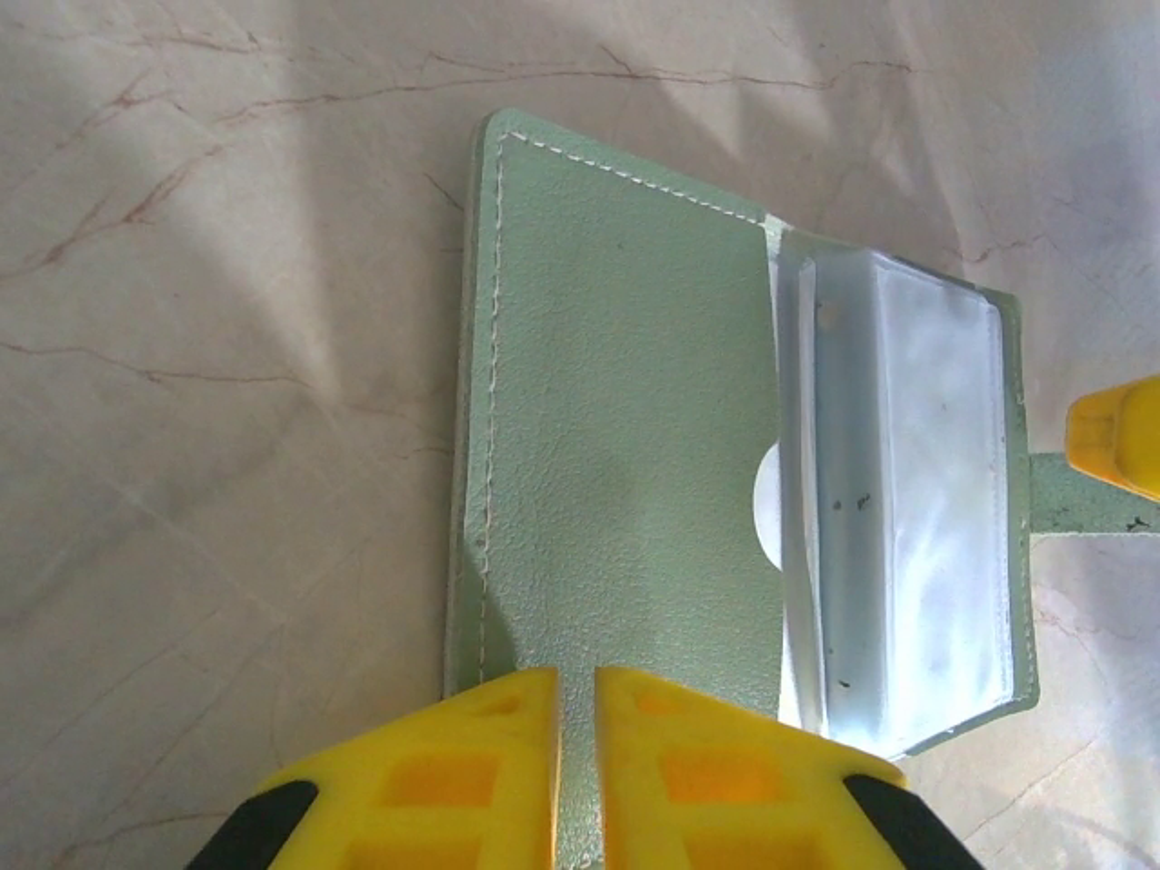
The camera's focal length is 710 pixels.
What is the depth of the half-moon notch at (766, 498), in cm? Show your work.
Physical span ≈ 1.8 cm
Opposite edges: (766, 454), (766, 555)
Apparent span = 555 - 454 = 101 px
Depth = focal length × physical span / apparent span = 710 × 1.8 / 101 = 12.7 cm
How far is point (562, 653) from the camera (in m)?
0.100
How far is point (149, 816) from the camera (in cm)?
7.2
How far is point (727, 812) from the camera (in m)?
0.058
